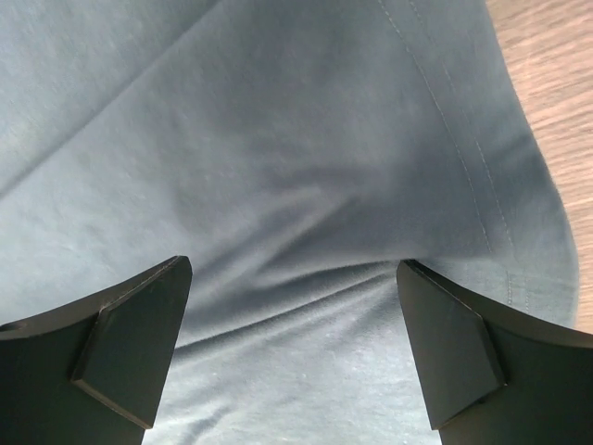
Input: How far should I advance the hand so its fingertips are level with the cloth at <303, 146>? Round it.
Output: It's 0.03 metres.
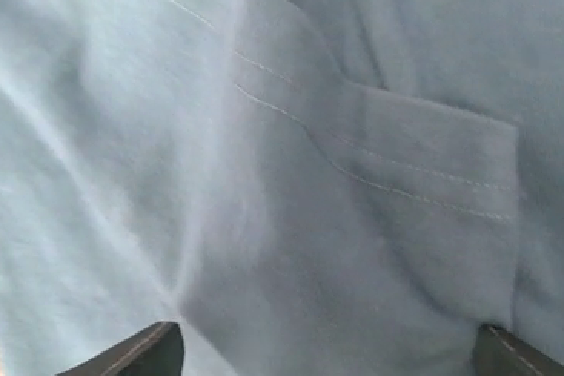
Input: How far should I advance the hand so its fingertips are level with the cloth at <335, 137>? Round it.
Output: It's 0.04 metres.
